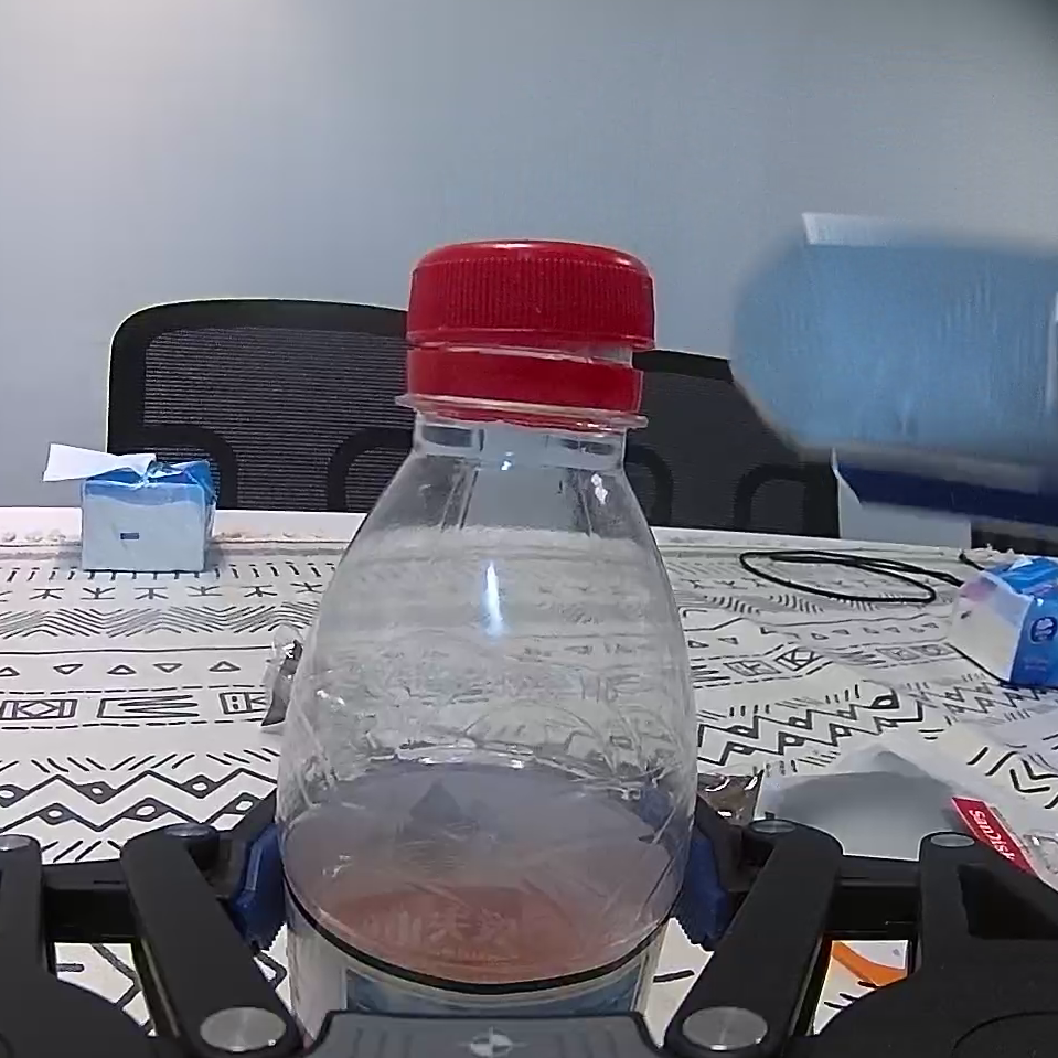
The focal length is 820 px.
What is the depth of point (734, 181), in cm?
166.5
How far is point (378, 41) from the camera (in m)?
1.417
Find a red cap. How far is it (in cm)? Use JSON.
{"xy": [508, 322], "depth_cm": 8.9}
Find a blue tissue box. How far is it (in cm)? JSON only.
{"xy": [151, 516], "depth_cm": 57.6}
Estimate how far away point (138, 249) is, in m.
1.414
